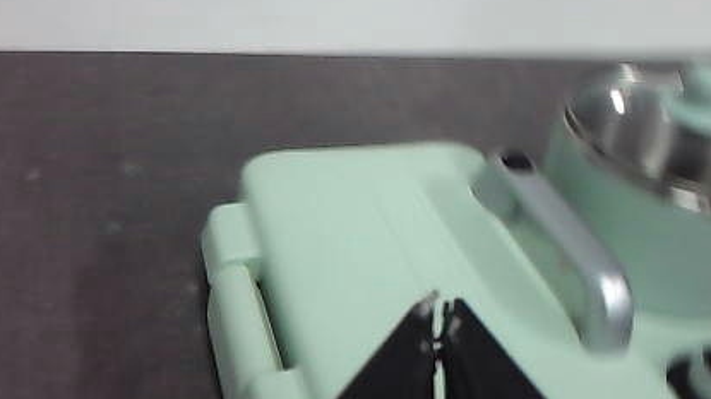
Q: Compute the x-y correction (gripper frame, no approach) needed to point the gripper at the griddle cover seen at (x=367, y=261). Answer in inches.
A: The in-plane displacement from the gripper axis to the griddle cover seen at (x=367, y=261) amounts to 1.5 inches left and 5.2 inches down.
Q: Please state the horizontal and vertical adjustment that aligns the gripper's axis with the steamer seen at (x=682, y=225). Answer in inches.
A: To line the gripper up with the steamer seen at (x=682, y=225) in its own frame, it should move 5.2 inches right and 4.8 inches down.
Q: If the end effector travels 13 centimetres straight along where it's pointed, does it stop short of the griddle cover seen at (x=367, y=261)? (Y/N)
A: Y.
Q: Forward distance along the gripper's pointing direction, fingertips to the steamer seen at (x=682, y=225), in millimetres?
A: About 279 millimetres along the axis.
